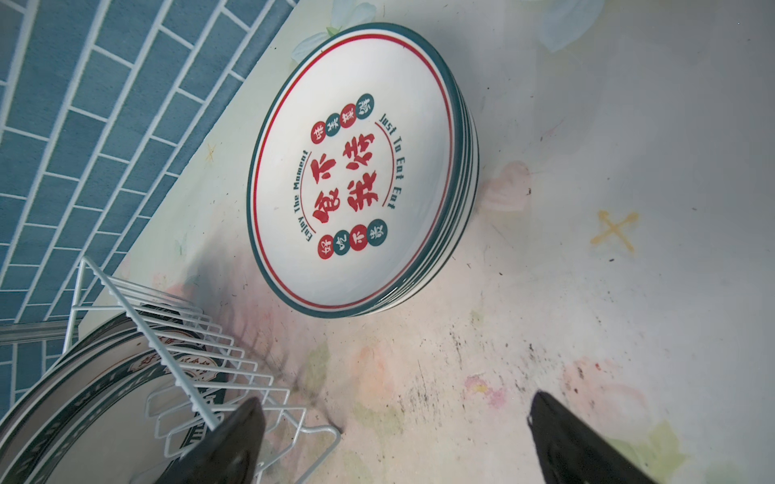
> Hooking the yellow cross @ x=631, y=219 and towing it leftward across the picture would take it which way, toward the centre or away from the centre?
Toward the centre
> To drag the dish rack @ x=211, y=355 toward the middle of the image, which side of it do you hold, left or right?
Right
